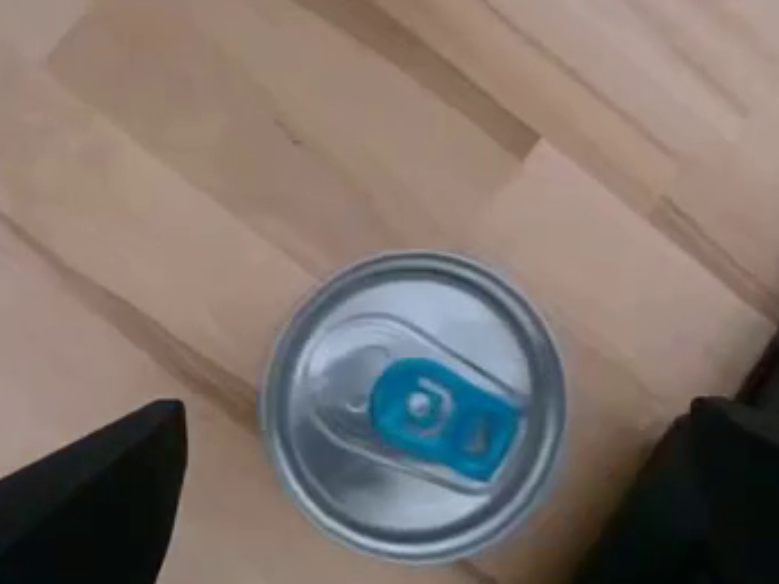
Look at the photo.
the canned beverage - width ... 10.6 centimeters
